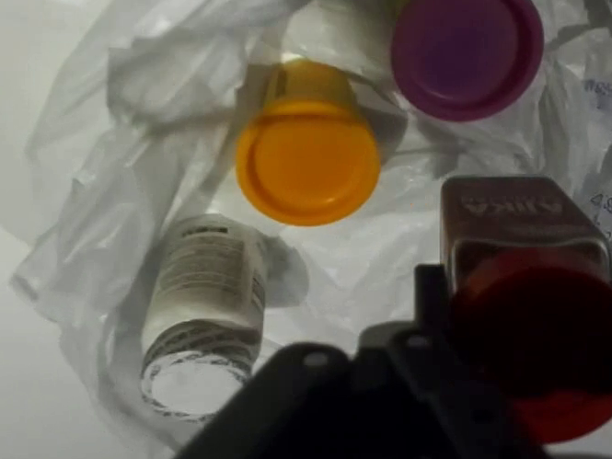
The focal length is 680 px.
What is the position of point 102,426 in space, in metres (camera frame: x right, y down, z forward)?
(-0.113, 0.112, 0.409)

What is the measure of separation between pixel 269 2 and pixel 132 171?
7.2cm

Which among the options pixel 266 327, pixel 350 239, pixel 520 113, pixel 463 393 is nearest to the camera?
pixel 463 393

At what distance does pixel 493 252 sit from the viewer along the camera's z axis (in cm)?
16.0

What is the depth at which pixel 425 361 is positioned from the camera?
0.385 ft

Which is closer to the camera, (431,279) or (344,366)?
(344,366)

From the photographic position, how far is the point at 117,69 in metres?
0.230

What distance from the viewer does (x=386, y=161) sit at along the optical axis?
0.296m

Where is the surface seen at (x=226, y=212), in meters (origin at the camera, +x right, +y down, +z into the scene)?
(-0.034, -0.008, 0.312)

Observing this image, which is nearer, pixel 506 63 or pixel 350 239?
pixel 506 63

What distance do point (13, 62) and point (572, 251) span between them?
8.83 inches

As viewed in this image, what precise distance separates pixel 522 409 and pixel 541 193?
7.1 centimetres

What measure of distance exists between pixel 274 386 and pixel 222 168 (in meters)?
0.197

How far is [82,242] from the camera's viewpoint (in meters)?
0.245

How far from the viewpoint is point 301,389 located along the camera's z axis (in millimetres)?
111

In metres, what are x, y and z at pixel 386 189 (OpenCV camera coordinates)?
(0.037, -0.018, 0.307)

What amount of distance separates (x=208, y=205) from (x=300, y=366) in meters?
0.202

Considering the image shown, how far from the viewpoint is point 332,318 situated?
0.345 meters

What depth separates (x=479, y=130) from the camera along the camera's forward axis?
0.933 ft

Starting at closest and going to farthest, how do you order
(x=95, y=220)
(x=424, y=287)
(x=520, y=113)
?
(x=424, y=287), (x=95, y=220), (x=520, y=113)

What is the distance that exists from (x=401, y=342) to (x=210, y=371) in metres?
0.146

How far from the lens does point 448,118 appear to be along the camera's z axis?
0.229 meters
